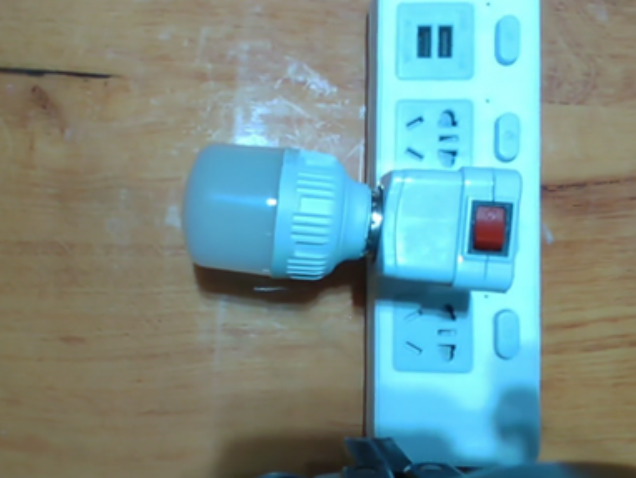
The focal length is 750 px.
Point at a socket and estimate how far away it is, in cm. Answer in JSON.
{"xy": [437, 135], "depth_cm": 32.4}
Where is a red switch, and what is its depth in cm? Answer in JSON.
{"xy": [491, 215], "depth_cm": 25.8}
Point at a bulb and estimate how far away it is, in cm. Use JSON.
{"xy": [277, 210], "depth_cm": 26.7}
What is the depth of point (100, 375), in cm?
35.7
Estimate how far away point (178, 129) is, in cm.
35.9
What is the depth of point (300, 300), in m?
0.356
